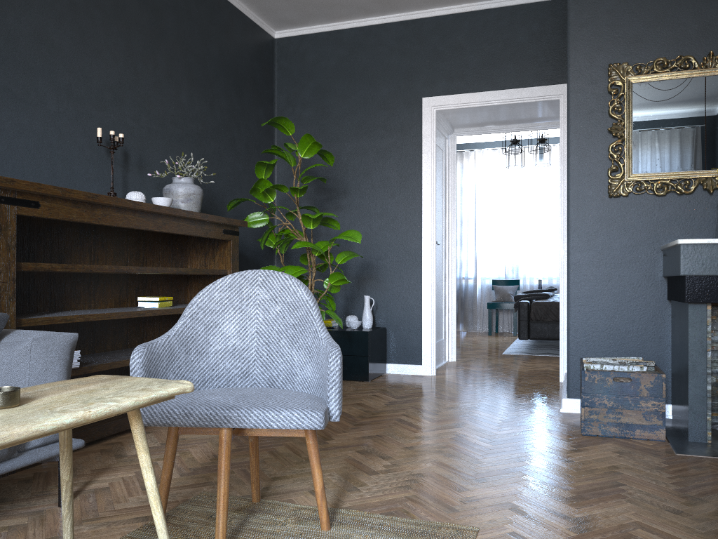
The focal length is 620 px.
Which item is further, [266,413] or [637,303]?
[637,303]

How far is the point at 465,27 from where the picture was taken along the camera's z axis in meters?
5.03

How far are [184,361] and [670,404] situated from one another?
9.11 ft

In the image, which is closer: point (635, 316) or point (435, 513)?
point (435, 513)

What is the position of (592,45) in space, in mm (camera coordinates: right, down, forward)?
(1367, -1372, 3646)

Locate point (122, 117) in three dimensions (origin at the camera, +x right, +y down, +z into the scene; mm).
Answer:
(-1407, -962, 3696)

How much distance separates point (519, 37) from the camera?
4.89m

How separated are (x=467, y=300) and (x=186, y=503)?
305 inches

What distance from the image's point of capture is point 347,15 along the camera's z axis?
521 cm

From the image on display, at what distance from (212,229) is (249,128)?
1599 millimetres

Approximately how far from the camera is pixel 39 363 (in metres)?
2.04

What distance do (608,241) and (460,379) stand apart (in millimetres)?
1749

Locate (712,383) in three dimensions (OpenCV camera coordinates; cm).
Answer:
(193, 57, 340)

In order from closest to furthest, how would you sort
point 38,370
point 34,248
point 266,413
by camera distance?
1. point 266,413
2. point 38,370
3. point 34,248

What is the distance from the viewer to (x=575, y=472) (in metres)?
2.51

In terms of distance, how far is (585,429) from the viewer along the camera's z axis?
3.10 meters

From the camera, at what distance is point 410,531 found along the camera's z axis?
1.90m

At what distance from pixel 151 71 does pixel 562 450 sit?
10.7 feet

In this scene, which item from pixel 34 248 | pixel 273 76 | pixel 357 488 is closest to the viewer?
pixel 357 488

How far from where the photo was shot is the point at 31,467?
2.56m

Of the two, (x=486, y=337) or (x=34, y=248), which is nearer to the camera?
(x=34, y=248)

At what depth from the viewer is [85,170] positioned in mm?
3416

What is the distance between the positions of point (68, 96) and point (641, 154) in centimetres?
317
